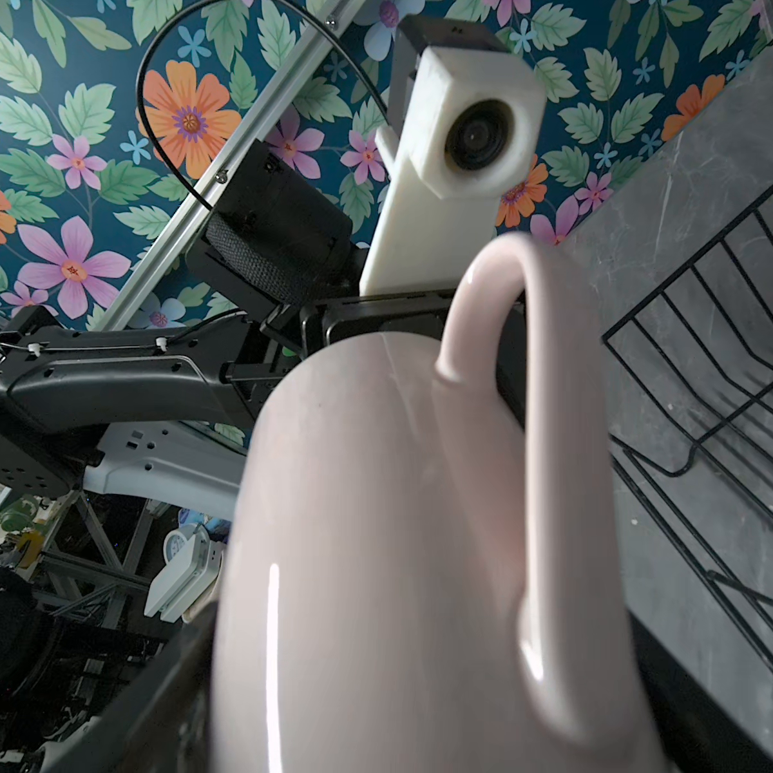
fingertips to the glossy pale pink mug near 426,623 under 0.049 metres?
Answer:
Yes.
